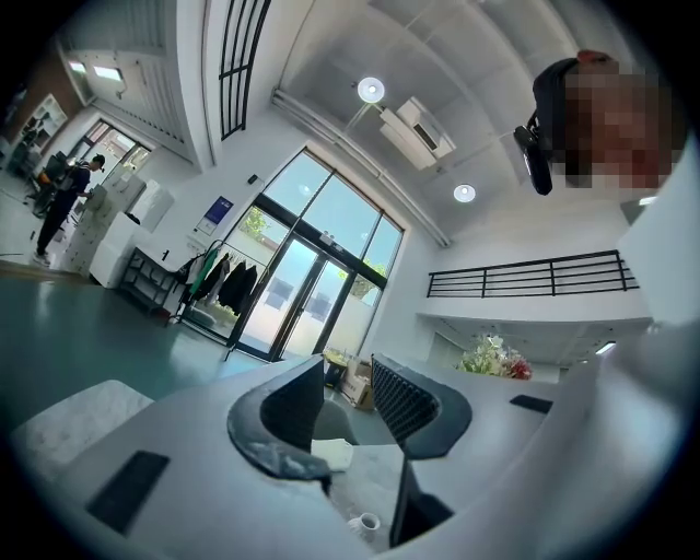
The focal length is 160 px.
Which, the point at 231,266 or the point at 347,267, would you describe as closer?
the point at 231,266

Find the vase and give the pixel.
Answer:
(368, 525)

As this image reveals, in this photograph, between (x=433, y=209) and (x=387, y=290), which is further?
(x=433, y=209)

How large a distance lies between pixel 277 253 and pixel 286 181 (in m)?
1.618

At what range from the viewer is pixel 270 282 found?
2823 millimetres

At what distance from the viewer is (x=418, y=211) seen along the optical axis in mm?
4109

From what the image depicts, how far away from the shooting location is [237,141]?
2307 millimetres

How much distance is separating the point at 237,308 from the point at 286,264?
121.5 centimetres

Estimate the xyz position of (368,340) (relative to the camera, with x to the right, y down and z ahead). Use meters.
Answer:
(0.458, 1.422, 3.561)

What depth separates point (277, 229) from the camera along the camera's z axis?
2.981 meters

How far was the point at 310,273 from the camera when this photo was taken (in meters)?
3.207

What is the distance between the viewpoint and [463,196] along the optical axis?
3248mm

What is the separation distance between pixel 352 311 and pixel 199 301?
116.54 inches

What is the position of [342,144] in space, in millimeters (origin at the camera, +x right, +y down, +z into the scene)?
(-106, -3001, 3155)

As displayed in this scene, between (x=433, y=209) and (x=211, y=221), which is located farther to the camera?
(x=433, y=209)

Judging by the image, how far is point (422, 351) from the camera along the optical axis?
4279 millimetres

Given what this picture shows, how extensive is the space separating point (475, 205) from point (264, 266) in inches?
231.13

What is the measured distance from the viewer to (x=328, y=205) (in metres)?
3.570
